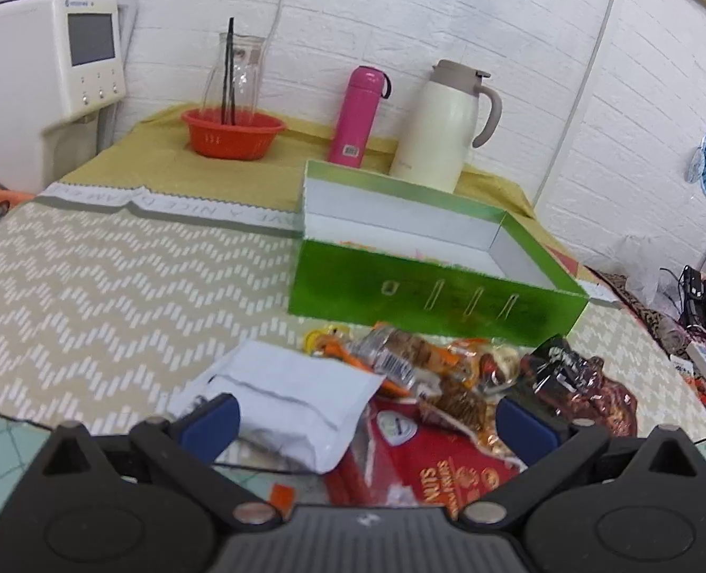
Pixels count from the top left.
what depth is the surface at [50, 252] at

Somewhere near 286mm.

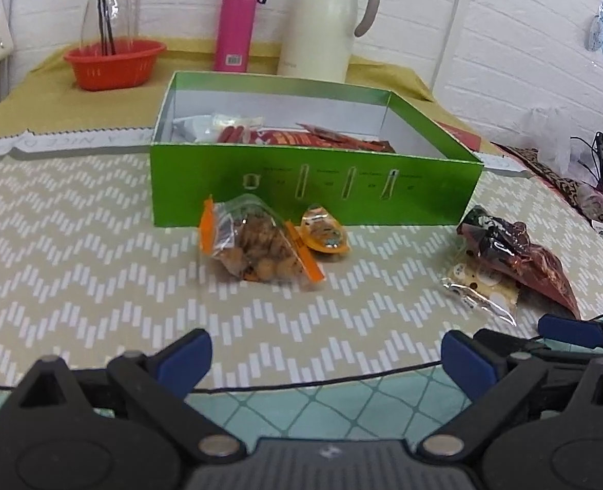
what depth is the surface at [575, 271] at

Somewhere near 321mm.

